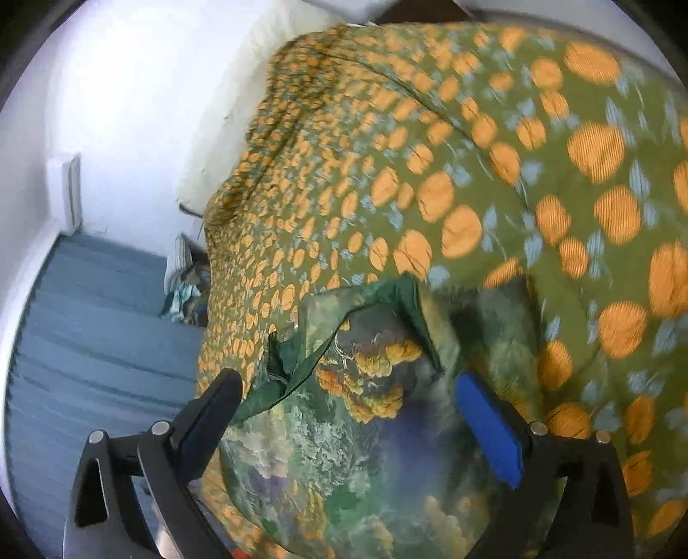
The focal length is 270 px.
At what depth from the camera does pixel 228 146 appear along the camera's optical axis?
1311 millimetres

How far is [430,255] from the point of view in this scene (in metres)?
0.235

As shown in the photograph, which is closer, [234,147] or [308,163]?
[308,163]

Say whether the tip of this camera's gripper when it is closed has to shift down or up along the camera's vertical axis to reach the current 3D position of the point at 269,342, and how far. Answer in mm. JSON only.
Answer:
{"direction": "down", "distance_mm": 46}

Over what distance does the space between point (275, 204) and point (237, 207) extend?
0.653m

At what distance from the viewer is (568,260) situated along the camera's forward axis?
5.08 inches

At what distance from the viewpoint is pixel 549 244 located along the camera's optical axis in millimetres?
144

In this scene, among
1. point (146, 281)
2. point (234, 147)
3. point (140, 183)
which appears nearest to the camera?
point (234, 147)

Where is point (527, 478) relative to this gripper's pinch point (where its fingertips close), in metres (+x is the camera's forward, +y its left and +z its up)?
(-0.084, -0.047, -0.012)

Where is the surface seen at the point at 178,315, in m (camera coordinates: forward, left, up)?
(1.957, 1.463, -0.159)

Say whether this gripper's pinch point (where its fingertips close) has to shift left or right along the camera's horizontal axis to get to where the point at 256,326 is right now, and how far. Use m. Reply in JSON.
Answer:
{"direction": "left", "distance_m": 0.228}

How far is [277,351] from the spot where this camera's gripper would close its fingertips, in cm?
33.9

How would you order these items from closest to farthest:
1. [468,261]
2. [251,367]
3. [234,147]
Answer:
[468,261] < [251,367] < [234,147]

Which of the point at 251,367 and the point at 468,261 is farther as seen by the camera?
the point at 251,367

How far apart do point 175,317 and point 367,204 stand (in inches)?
88.49

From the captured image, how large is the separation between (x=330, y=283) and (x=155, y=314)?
7.692 ft

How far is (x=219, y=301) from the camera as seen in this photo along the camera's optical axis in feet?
4.187

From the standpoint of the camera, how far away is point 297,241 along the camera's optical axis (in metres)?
0.530

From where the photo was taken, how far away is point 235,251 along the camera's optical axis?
1164 millimetres

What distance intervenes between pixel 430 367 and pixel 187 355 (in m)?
2.304

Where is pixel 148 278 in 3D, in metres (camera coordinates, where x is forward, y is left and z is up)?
(2.055, 1.949, 0.183)

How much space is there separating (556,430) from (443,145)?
28.0 centimetres

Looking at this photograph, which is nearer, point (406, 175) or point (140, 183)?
point (406, 175)

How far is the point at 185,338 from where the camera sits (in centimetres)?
195.5

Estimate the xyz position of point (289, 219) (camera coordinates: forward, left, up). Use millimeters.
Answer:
(609, 139, 187)

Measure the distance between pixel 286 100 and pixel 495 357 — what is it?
49.99 inches

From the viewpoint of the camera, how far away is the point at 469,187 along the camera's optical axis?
20.6 cm
